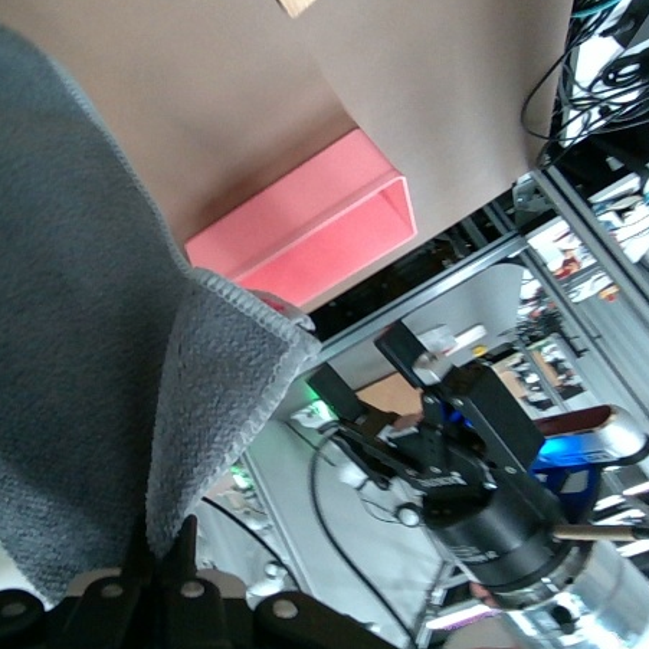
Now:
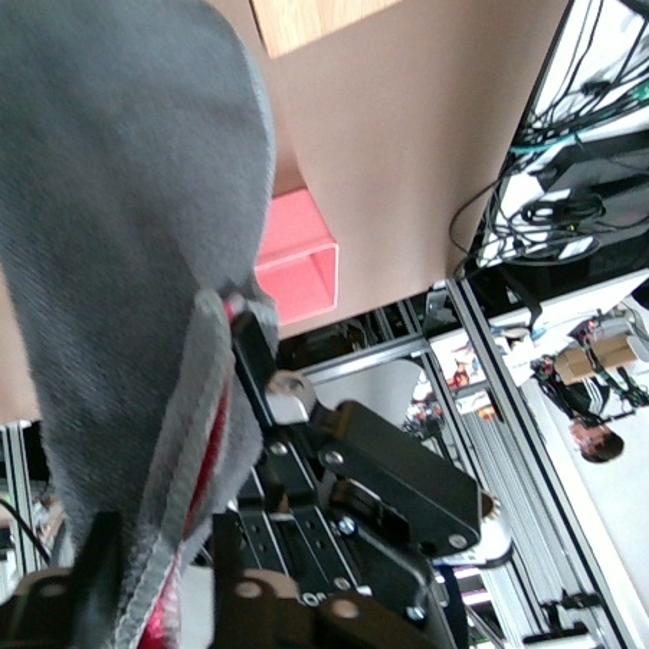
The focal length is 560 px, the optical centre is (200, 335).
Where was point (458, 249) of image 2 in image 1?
[536, 138]
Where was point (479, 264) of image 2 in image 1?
[564, 144]
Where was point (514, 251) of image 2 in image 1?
[602, 120]
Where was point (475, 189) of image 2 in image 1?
[541, 71]
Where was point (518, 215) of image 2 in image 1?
[598, 81]
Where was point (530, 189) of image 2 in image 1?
[606, 50]
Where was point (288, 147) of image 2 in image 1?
[330, 95]
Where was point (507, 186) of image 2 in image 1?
[578, 55]
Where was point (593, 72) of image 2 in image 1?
out of view
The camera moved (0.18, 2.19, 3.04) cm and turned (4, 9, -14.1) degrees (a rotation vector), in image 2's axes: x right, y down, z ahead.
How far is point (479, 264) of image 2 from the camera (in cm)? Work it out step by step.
Same point in image 1: (564, 144)
Lens distortion: small
Corrected for the turn = (564, 144) rotated by (-4, -9, 14.1) degrees = (472, 275)
Parallax in y = 275 − 264 = 11 px
Pixels from centre = 275 − 335 = -60 px
Depth = (focal length × move down − pixels from centre × move ahead) / parallax = (560 × 2.19 − (-60) × 3.04) / 11 = (1226.4 − (-182.4)) / 11 = 1408.8 / 11 = 128.1 cm
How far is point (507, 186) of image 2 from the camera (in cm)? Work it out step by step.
Same point in image 1: (578, 55)
Lens distortion: small
Corrected for the turn = (578, 55) rotated by (-4, -9, 14.1) degrees = (499, 203)
Parallax in y = 203 − 186 = 17 px
Pixels from centre = 203 − 335 = -132 px
Depth = (focal length × move down − pixels from centre × move ahead) / parallax = (560 × 2.19 − (-132) × 3.04) / 17 = (1226.4 − (-401.28)) / 17 = 1627.68 / 17 = 95.7 cm
